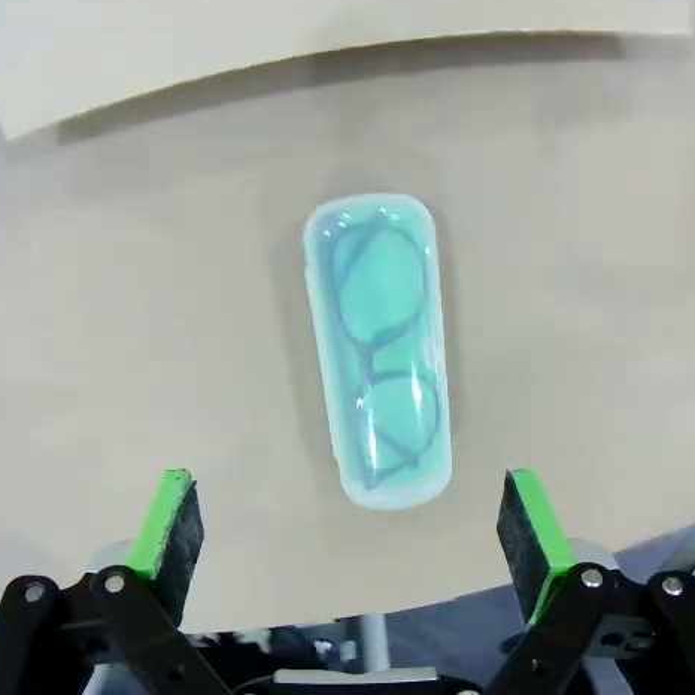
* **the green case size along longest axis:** 16.4 centimetres.
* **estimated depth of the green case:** 26.2 centimetres.
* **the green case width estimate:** 6.2 centimetres.
